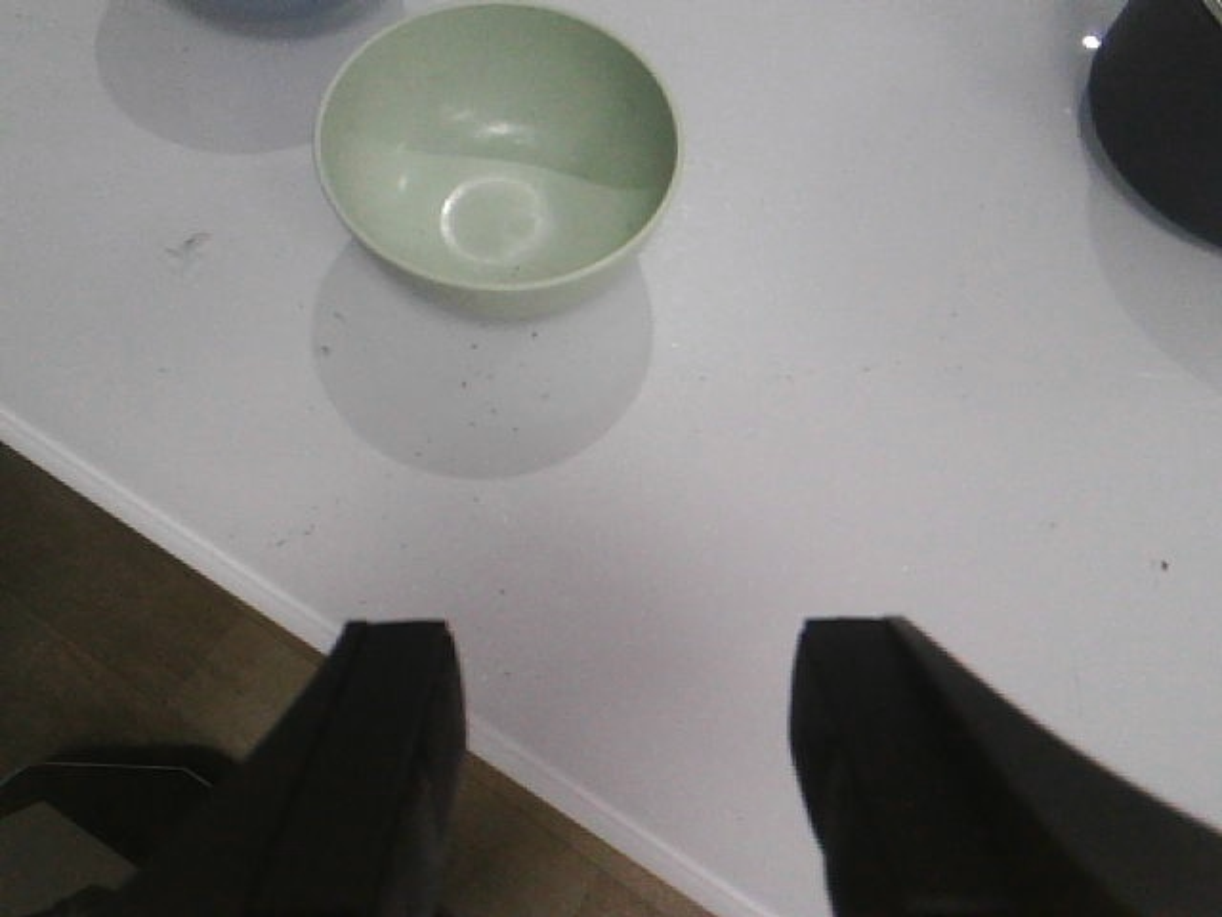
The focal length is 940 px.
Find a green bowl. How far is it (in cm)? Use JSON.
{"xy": [499, 142], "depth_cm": 40.8}
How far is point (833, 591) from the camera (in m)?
0.346
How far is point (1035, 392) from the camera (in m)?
0.386
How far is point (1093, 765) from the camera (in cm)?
8.1
